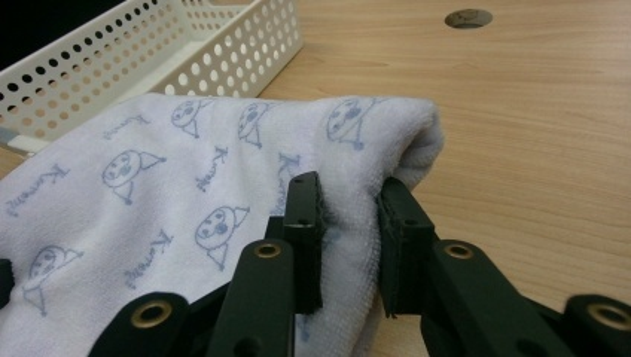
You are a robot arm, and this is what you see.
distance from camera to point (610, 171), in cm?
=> About 20.0 cm
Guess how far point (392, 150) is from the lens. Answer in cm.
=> About 9.3 cm
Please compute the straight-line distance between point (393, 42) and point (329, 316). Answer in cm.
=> About 34.2 cm
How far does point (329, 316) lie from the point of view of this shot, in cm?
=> About 8.1 cm
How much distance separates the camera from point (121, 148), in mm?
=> About 161 mm
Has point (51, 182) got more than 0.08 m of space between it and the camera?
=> Yes
